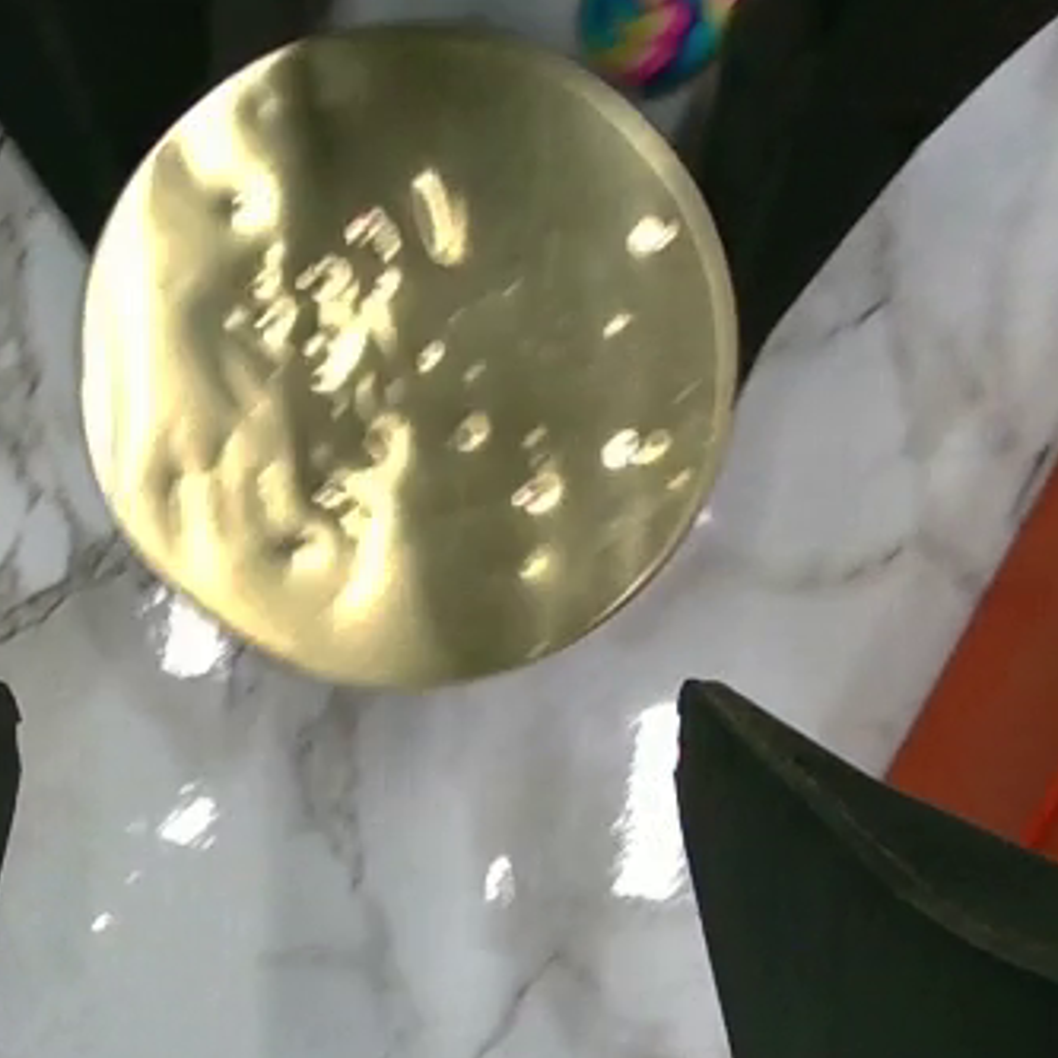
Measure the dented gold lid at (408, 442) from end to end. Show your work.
Physical size ≈ 8.1 cm
Endpoints: (408, 27), (408, 687)
Size in pixels = 687 - 27 = 660 px
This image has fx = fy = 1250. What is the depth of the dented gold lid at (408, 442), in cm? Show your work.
Depth = focal length × physical size / size in pixels = 1250 × 8.1 / 660 = 15.3 cm
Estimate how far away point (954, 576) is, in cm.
21.6
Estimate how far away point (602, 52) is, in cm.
20.4
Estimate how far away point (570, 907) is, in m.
0.233
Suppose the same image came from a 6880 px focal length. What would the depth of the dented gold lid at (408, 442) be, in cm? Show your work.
Depth = focal length × physical size / size in pixels = 6880 × 8.1 / 660 = 84.4 cm
